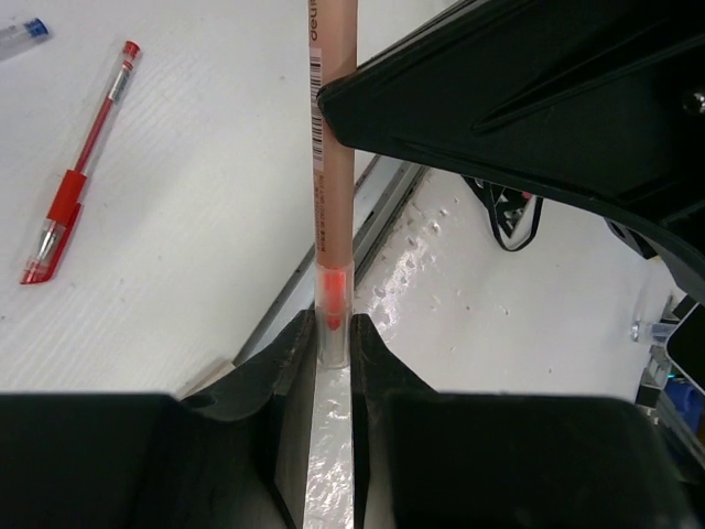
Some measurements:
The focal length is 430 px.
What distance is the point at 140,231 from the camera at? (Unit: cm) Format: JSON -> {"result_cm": 25.8}
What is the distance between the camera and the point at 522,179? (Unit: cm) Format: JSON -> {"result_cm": 10.2}
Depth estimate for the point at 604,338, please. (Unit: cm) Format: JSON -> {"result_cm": 57.2}
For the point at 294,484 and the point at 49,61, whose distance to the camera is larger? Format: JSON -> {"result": "point at 49,61"}
